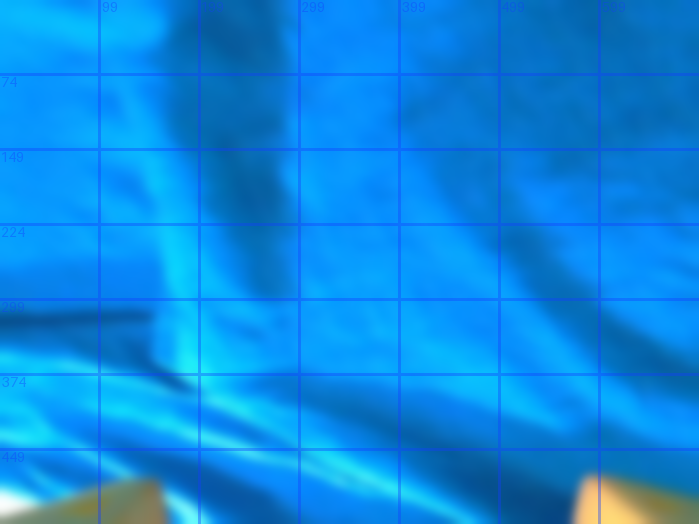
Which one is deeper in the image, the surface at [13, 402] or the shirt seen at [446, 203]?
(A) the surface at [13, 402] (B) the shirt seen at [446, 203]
(A)
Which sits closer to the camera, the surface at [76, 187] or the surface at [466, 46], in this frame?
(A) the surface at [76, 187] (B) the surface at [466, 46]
(B)
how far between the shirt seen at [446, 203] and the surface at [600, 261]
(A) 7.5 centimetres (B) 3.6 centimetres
(B)
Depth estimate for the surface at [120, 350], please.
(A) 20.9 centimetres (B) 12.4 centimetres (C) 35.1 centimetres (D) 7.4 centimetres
(A)
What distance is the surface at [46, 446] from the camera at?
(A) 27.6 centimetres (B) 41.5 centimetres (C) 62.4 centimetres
(A)
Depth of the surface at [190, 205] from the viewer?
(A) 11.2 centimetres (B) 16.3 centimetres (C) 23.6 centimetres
(B)
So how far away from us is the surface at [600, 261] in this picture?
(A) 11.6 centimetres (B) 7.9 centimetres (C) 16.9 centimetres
(A)
